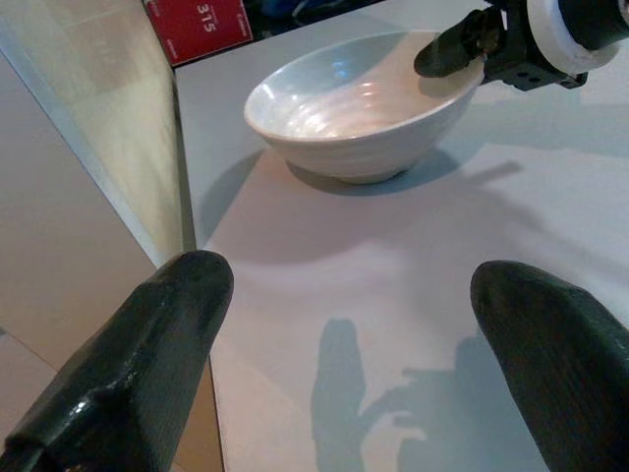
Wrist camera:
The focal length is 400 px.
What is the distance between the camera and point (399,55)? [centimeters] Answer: 31.2 centimeters
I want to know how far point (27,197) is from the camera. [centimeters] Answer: 17.2 centimeters
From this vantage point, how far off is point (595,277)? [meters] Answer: 0.190 meters
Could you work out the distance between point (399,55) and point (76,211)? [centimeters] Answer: 25.3 centimeters
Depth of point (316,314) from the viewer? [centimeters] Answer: 20.8 centimeters
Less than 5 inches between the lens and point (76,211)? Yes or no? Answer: no
